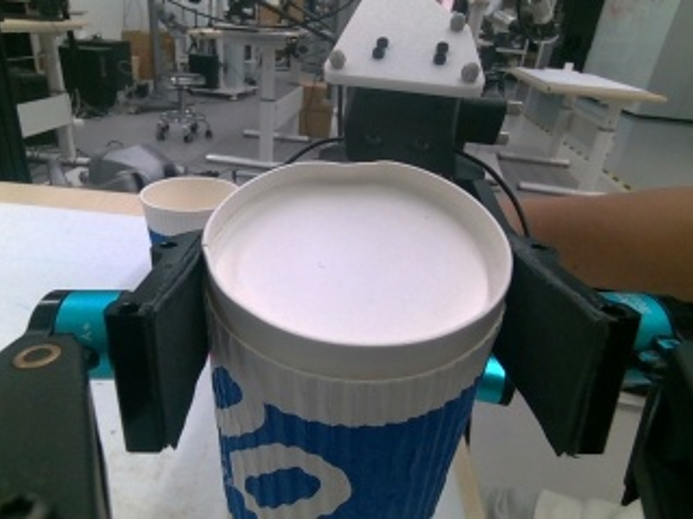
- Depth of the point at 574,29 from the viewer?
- 4.657 meters
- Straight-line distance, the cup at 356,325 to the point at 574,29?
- 5.527 meters
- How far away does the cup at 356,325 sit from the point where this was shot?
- 0.078 meters
